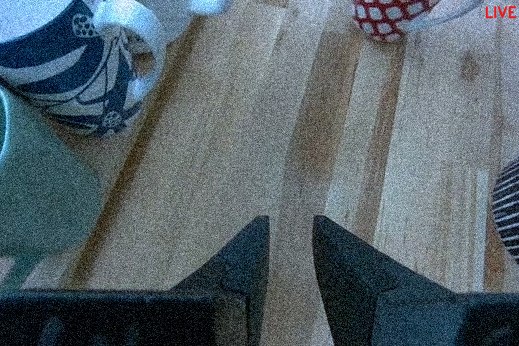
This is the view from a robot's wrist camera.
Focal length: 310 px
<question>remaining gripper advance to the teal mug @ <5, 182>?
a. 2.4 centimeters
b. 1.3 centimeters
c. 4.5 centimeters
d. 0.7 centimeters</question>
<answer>a</answer>
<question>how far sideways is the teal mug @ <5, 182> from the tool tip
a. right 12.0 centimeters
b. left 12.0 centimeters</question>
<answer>b</answer>
